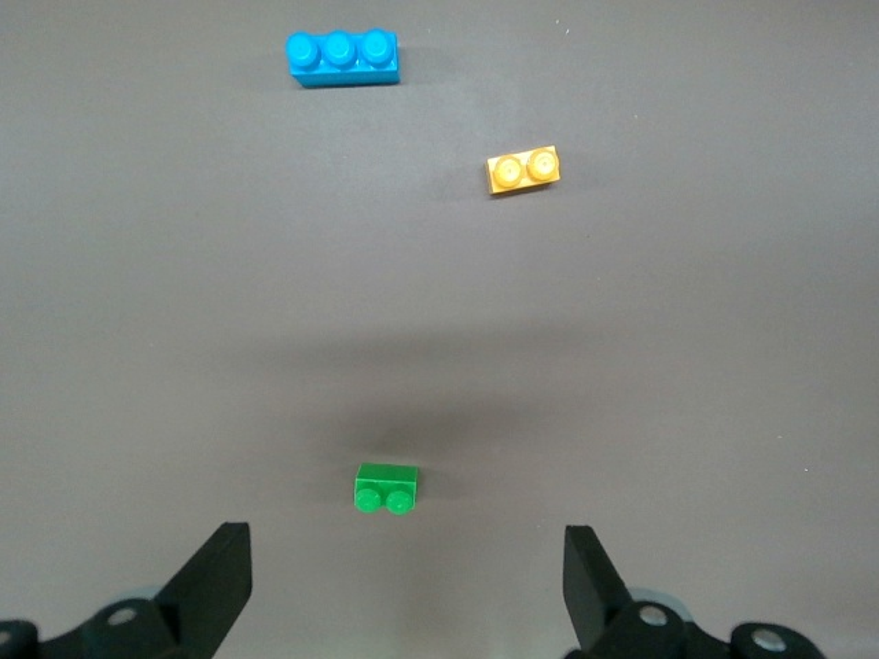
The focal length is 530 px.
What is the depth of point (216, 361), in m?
0.55
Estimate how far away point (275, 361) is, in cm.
55.1
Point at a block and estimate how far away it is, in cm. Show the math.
Pixel: (339, 58)
Endpoints: (289, 61), (397, 55)
Span in the image = √((397 − 289)² + (61 − 55)²) = 108 px
Physical span ≈ 9.3 cm
Distance from the camera = focal length × physical span ÷ span in the image = 530 × 9.3 ÷ 108 = 45.6 cm
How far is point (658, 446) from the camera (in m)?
0.58
